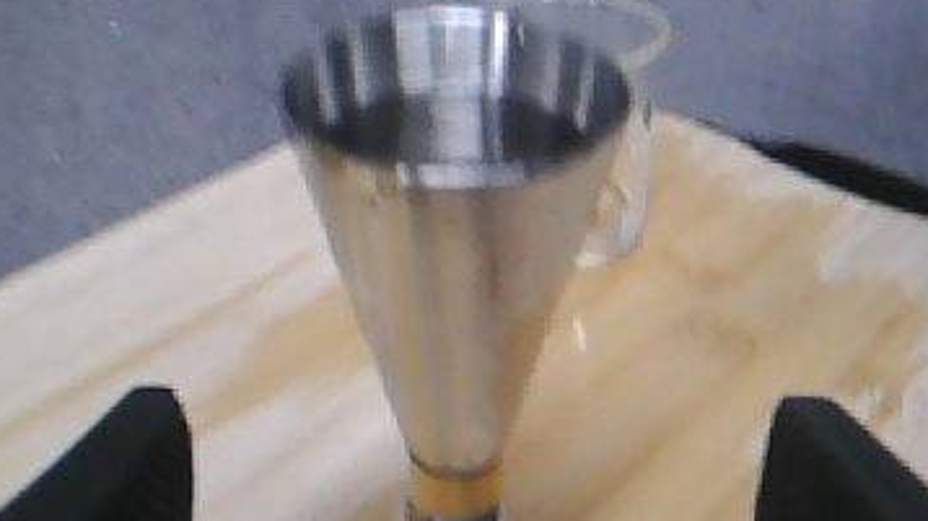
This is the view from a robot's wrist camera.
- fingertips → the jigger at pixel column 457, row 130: 76 mm
